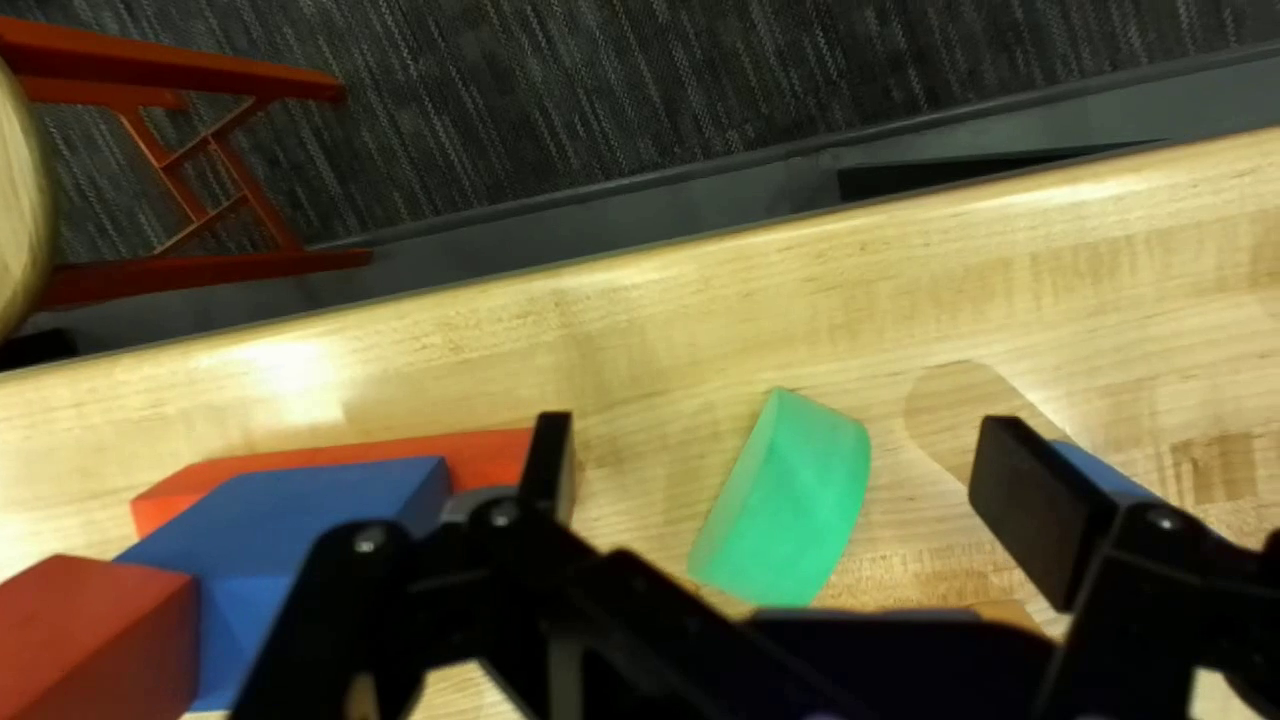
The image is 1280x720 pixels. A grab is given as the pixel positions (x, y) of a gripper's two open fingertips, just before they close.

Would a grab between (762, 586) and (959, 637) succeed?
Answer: No

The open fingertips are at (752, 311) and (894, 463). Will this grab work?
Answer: No

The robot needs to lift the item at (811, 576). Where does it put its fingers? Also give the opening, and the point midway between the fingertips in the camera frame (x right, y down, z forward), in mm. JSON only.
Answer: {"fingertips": [[688, 455], [858, 557]], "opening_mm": 75, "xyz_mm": [49, 54, 271]}

